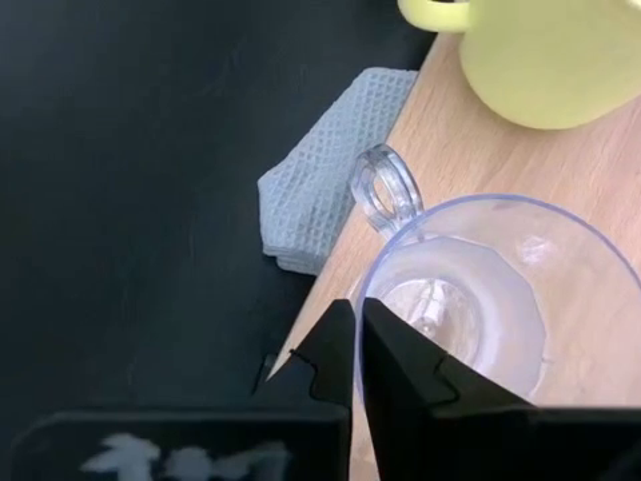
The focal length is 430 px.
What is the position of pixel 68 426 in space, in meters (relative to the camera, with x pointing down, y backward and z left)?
(0.015, -0.034, 0.020)

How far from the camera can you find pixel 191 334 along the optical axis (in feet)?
1.031

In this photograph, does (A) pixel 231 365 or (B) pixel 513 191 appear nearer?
(B) pixel 513 191

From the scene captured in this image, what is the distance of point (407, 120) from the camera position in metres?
0.206

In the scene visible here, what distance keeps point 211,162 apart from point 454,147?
0.651 feet

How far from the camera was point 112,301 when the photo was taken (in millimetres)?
312

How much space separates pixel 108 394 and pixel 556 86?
0.324m

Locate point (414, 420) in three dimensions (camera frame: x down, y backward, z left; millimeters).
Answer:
(26, -62, -14)

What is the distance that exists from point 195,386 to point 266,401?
0.277 m

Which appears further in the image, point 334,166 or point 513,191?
point 334,166

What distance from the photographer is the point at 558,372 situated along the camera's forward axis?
19.4 centimetres

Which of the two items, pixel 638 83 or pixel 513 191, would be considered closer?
pixel 638 83

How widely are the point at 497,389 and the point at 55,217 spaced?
34.2 centimetres

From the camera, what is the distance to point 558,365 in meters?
0.195

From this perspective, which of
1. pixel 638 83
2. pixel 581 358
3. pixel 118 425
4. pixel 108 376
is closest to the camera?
pixel 118 425

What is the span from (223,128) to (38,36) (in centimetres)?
16.6

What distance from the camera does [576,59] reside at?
0.146 metres

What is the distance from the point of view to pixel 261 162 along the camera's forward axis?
33.9 centimetres

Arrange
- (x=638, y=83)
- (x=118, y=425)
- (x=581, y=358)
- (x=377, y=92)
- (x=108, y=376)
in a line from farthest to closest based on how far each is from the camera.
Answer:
(x=377, y=92) → (x=108, y=376) → (x=581, y=358) → (x=638, y=83) → (x=118, y=425)

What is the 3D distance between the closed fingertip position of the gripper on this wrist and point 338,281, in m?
0.082

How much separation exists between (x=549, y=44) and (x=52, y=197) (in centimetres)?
33.1

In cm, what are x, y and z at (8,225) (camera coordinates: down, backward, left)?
(-1.1, -31.3, 23.2)

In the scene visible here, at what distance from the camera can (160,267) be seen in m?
0.320

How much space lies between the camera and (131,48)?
34.3cm

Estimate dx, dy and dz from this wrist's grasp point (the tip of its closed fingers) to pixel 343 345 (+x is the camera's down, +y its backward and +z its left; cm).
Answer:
(0.0, 3.2, 0.5)

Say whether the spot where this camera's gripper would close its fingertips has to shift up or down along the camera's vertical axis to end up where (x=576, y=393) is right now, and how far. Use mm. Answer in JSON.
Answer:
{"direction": "down", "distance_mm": 49}

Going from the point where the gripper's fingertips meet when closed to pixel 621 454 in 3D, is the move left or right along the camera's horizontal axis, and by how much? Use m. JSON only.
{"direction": "right", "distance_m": 0.016}
